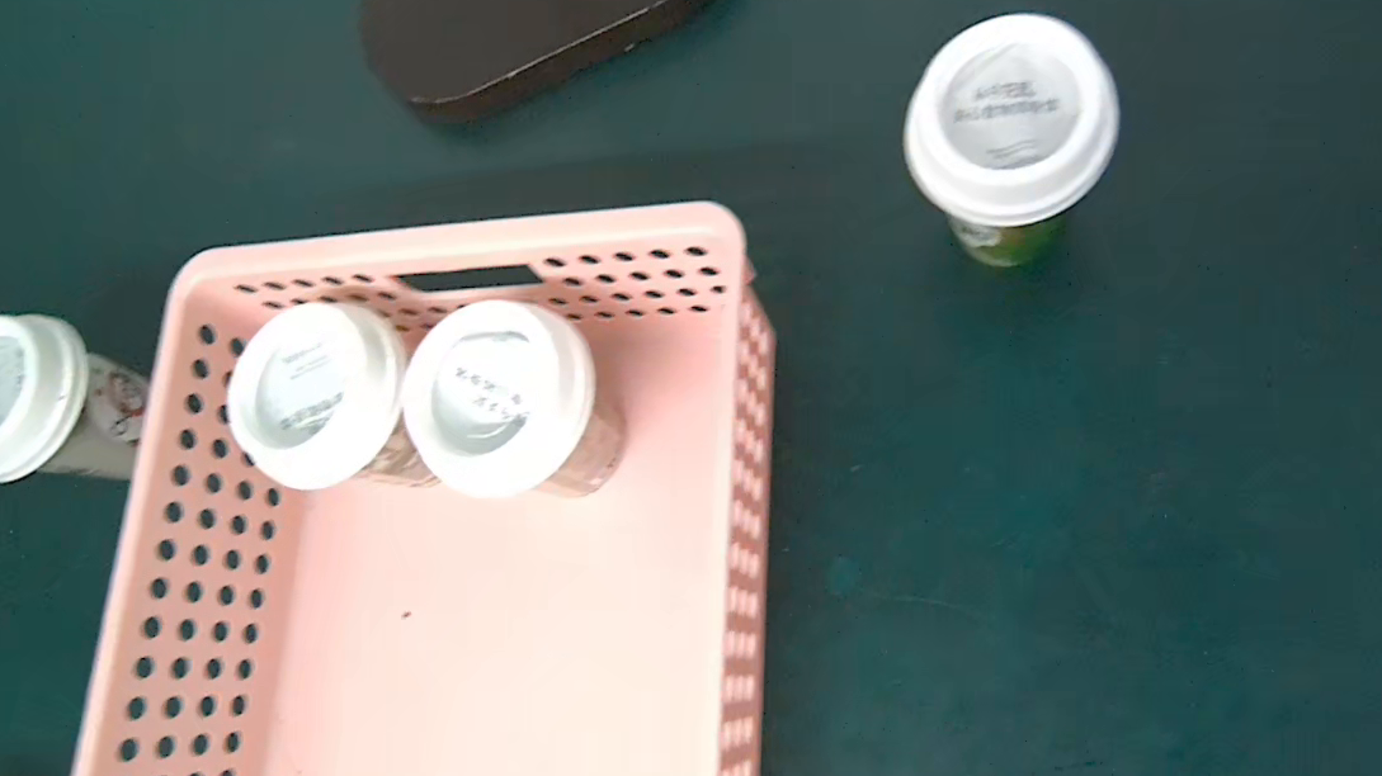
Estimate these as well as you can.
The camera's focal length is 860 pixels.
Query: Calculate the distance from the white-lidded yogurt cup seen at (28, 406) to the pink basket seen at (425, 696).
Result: 8.2 in
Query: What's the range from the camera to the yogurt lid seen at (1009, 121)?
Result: 12.0 in
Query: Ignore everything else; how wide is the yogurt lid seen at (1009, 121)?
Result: 2.8 in
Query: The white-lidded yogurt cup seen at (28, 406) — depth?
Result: 14.7 in
